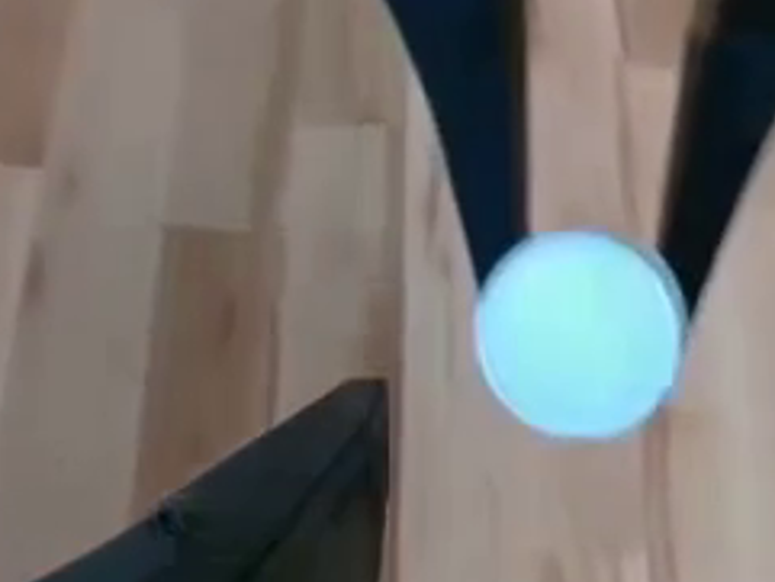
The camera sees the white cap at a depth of 0.126 m.
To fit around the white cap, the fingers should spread 0.025 m.
